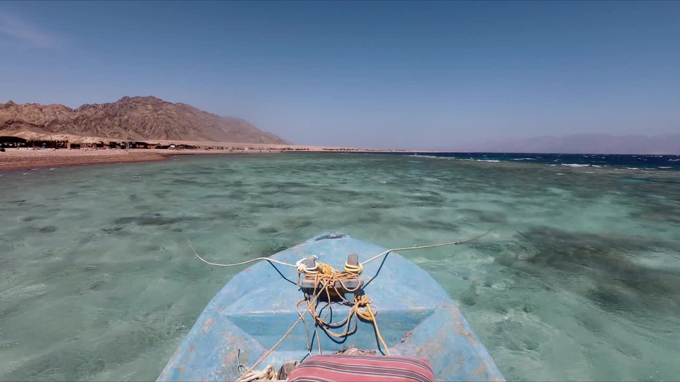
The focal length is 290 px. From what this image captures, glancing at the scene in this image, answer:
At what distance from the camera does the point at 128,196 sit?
611 inches

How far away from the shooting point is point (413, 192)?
1888 cm

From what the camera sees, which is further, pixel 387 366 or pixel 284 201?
pixel 284 201

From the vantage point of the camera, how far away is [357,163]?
52625mm

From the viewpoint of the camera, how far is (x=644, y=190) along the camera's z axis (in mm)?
21156

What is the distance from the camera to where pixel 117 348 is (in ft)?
14.7

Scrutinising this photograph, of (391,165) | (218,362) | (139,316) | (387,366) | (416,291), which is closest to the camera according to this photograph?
(387,366)

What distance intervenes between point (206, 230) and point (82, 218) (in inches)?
207

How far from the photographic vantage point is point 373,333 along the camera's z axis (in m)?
3.64

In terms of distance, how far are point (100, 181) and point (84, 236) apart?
1398 centimetres

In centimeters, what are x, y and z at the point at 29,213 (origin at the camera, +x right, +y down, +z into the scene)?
(-1265, 90, 1162)

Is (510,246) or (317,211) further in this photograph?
(317,211)

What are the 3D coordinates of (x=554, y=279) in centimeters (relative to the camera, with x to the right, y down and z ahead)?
(523, 215, 695)

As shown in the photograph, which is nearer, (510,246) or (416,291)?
(416,291)

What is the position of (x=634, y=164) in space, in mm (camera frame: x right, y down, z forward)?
(60971, -5453, 59156)

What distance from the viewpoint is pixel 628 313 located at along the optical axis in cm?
559

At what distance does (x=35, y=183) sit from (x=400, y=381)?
25.7 m

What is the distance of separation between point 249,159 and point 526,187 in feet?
150

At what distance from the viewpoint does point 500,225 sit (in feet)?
37.1

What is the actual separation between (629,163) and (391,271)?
87541 millimetres

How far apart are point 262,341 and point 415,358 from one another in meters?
1.96

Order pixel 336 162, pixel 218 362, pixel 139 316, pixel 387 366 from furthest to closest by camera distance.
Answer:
pixel 336 162
pixel 139 316
pixel 218 362
pixel 387 366

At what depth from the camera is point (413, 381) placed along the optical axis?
7.40 ft
